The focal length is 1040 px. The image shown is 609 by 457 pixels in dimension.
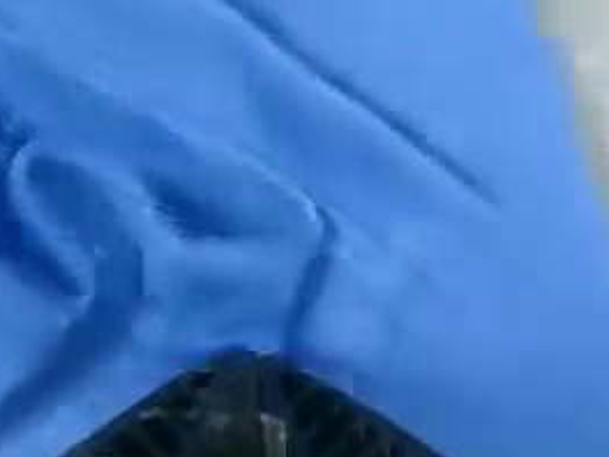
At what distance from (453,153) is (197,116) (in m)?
0.034

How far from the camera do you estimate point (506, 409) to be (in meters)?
0.148

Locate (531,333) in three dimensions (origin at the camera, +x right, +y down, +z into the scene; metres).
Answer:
(0.032, 0.015, 0.145)

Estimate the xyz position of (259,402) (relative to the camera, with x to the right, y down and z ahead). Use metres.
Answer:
(-0.005, 0.021, 0.125)

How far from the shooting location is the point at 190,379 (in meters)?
0.125

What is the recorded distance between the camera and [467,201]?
13.8cm

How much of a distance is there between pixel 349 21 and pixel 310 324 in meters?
0.040

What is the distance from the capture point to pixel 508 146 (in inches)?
5.44

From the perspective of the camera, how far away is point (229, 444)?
12.0 centimetres

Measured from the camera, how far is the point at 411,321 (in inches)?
5.58

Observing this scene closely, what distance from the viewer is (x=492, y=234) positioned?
14.0 centimetres

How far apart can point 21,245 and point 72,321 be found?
1.1 centimetres

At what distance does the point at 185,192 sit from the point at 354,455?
40mm

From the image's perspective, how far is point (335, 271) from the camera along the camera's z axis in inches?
5.42

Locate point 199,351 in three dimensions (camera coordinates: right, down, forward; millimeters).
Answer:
(-14, 16, 137)

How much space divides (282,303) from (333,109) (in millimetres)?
26

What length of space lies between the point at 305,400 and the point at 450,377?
0.097ft

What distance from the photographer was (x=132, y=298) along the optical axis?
134mm
